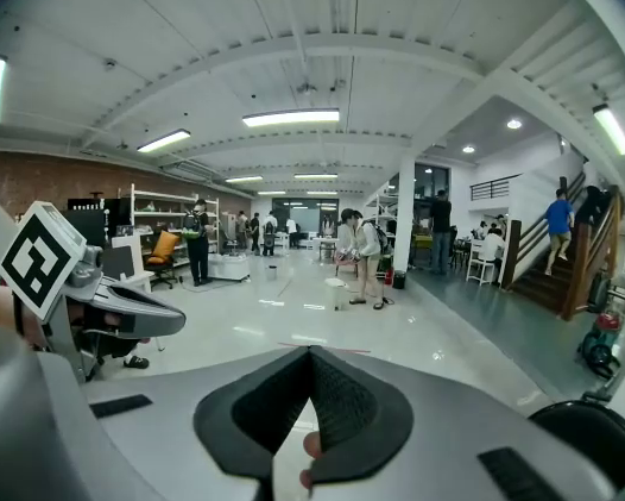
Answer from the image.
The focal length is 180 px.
From this vantage point, how far off is the spot at (360, 126)?
a. 267 cm b. 124 cm c. 574 cm d. 1234 cm

a

Find the distance between the spot at (385, 175) and the camera.
a. 465 cm b. 142 cm c. 257 cm

a

From this vantage point, how far off is the spot at (415, 151)?
a. 623 cm b. 934 cm c. 278 cm d. 416 cm

c

The spot at (335, 148) closer than 200 cm to the lens?
a. No b. Yes

a

Compare the spot at (336, 164) with the spot at (404, 152): which one is closer to the camera?
a. the spot at (336, 164) b. the spot at (404, 152)

b

Let me check the distance from the spot at (412, 157) to the spot at (360, 126).
a. 85 cm b. 55 cm c. 130 cm d. 198 cm

c

Let me know the depth of the spot at (412, 157).
a. 312 cm b. 456 cm c. 971 cm d. 665 cm

a

